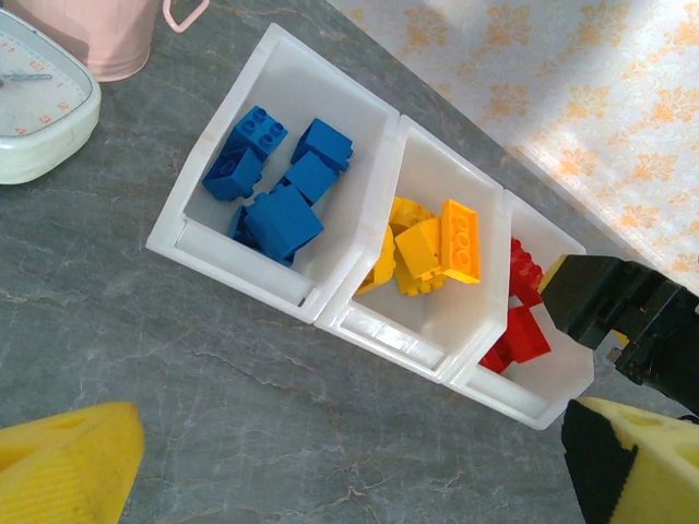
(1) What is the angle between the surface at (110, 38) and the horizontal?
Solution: around 90°
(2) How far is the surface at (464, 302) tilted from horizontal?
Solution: around 89°
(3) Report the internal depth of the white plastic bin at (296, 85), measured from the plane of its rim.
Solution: around 7.6 centimeters
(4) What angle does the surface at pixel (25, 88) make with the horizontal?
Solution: around 8°
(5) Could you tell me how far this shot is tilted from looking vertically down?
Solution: around 39°
